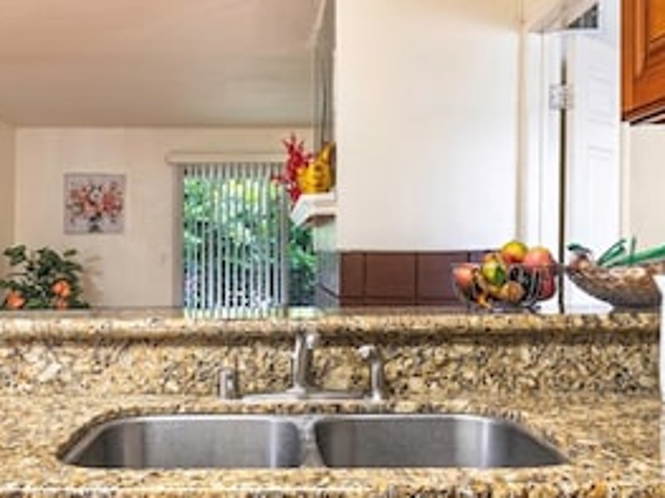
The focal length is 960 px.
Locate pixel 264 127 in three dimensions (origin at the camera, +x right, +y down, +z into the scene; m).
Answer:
(-0.59, -1.01, 8.16)

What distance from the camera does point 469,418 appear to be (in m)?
1.65

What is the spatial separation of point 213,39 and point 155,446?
370cm

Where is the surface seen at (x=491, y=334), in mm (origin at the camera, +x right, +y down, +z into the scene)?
(286, 159, 1790)

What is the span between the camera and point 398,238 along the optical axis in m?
3.49

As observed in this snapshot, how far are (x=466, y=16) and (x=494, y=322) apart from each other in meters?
2.01

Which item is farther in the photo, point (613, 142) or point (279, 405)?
point (613, 142)

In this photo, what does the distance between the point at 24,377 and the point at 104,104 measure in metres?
5.58

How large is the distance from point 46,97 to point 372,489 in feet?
20.0

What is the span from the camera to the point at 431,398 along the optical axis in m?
1.74

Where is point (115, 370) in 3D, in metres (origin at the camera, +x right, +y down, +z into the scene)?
(-0.40, 0.22, 1.71)

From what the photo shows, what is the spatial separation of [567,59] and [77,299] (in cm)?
522

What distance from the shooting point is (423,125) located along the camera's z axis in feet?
11.5

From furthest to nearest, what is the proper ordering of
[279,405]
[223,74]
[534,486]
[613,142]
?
1. [223,74]
2. [613,142]
3. [279,405]
4. [534,486]

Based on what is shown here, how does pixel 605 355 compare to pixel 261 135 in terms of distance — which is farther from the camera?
pixel 261 135

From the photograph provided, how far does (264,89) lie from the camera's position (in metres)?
6.49

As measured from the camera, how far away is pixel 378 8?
351 cm

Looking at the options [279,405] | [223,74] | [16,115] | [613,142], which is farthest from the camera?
[16,115]

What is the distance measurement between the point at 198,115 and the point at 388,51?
14.0ft

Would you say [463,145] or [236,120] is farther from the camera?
[236,120]

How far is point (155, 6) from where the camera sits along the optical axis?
4.31 metres

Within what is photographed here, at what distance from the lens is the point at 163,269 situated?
8108mm

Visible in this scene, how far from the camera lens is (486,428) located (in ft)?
5.37
